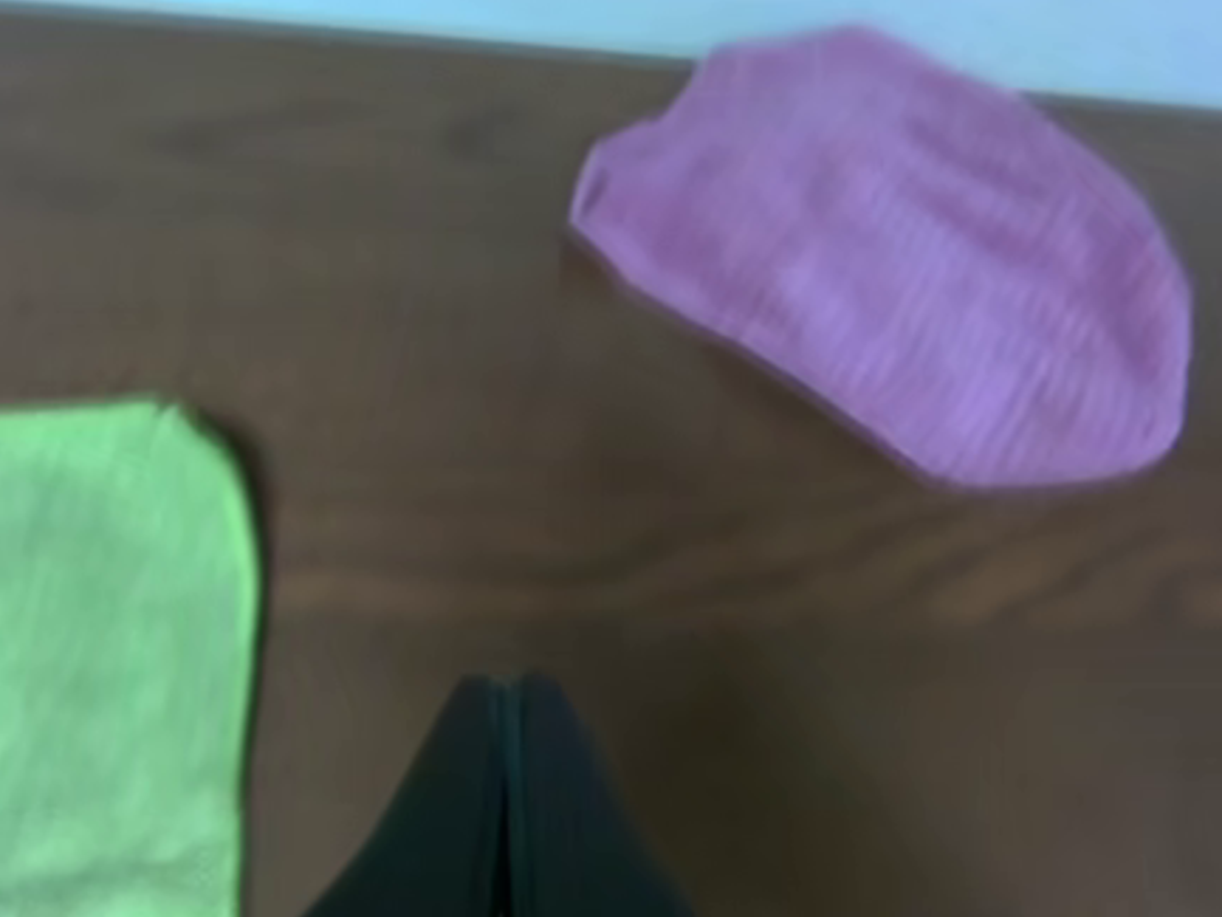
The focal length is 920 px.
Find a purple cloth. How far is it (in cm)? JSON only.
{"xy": [853, 207], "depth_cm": 40.1}
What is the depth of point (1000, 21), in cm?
55.2
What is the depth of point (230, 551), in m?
0.32
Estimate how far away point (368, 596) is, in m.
0.32
